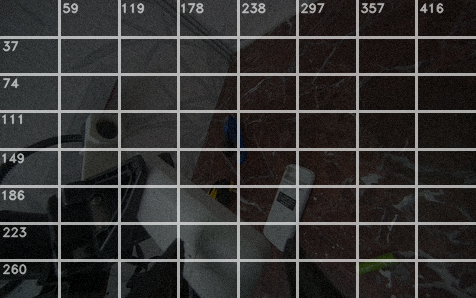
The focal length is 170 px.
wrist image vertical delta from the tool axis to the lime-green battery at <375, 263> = Down 10.4 cm
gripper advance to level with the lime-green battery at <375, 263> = 5.2 cm
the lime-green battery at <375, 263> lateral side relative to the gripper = Right
